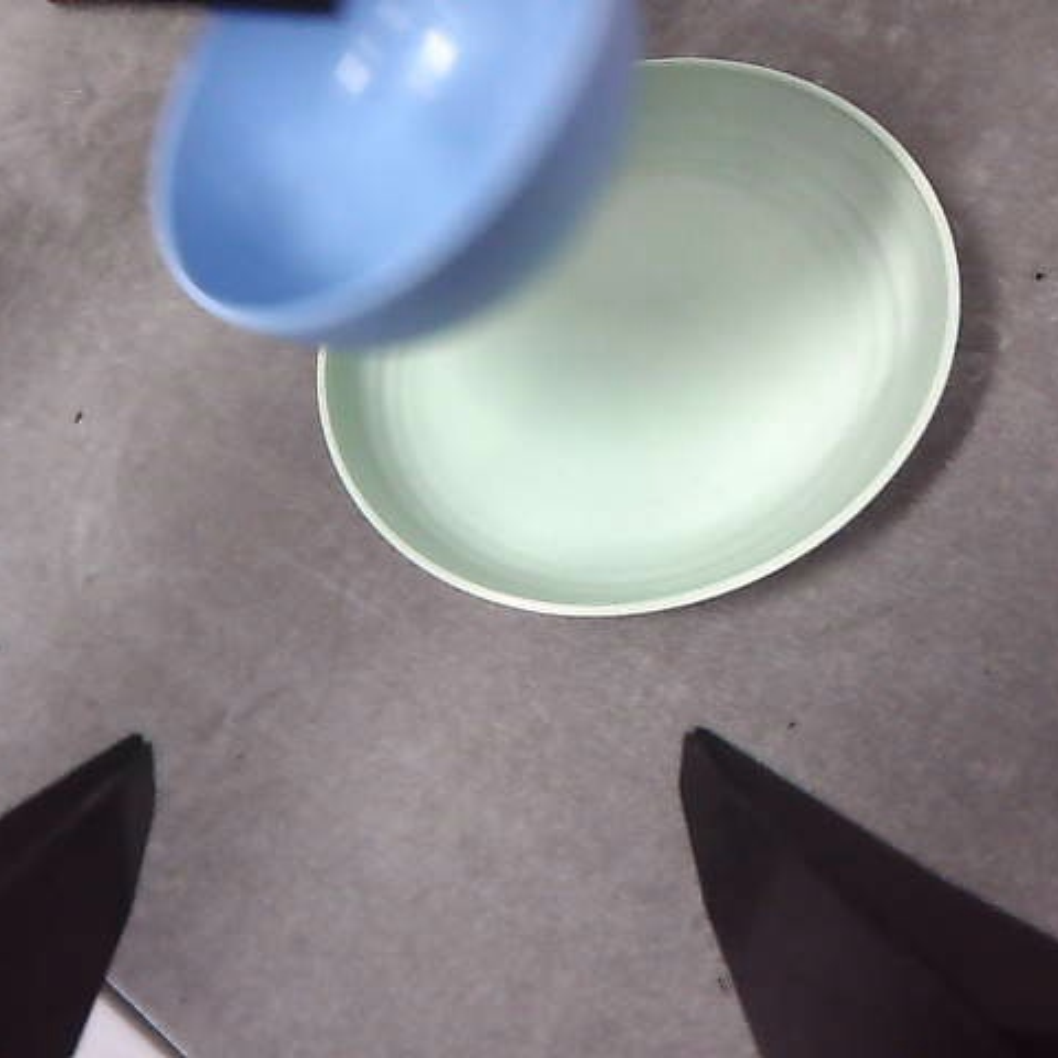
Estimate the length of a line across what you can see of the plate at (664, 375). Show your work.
Physical size ≈ 19.1 cm
Edges: (433, 574), (904, 153)
Size in the image = √((904 - 433)² + (574 - 153)²) = 632 px
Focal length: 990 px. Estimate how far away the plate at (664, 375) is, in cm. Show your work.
Depth = focal length × physical size / size in the image = 990 × 19.1 / 632 = 29.9 cm
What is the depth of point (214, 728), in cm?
33.8
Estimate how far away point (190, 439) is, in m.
0.385
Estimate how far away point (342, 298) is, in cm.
23.0
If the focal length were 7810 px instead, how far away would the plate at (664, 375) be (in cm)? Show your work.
Depth = focal length × physical size / size in the image = 7810 × 19.1 / 632 = 236.0 cm
